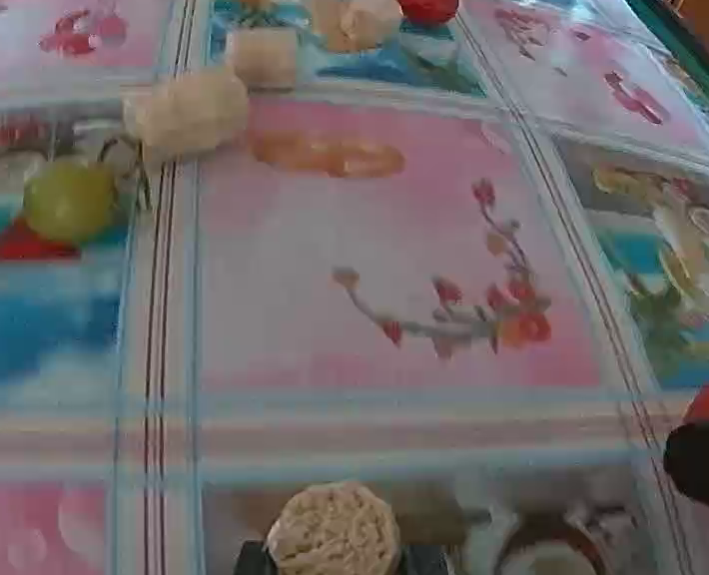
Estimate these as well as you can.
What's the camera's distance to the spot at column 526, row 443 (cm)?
15.8 cm
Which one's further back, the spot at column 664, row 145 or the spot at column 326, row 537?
the spot at column 664, row 145
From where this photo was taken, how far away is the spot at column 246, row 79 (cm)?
21.9 cm
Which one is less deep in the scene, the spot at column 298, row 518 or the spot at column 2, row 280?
the spot at column 298, row 518
